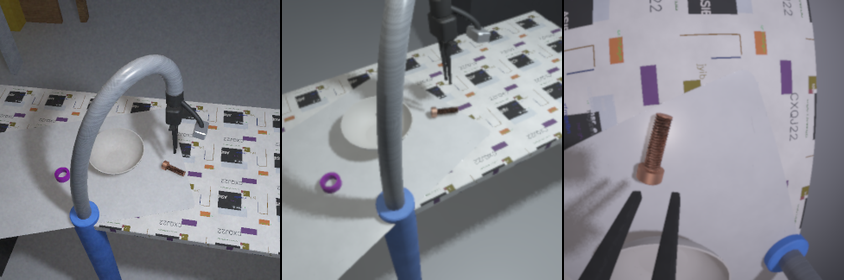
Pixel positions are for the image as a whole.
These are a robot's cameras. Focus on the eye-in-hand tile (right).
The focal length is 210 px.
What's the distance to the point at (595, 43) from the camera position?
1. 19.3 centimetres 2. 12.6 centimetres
1. 19.3 centimetres
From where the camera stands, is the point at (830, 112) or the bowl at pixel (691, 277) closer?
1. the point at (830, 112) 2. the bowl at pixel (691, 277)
2. the bowl at pixel (691, 277)
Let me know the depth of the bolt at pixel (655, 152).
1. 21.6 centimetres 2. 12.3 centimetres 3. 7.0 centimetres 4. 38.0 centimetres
1. 21.6 centimetres
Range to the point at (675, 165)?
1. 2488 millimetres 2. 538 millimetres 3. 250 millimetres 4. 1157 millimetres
3. 250 millimetres
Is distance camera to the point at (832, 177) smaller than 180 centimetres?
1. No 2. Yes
2. Yes
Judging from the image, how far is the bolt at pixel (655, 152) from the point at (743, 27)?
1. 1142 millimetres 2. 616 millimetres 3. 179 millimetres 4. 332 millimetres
3. 179 millimetres
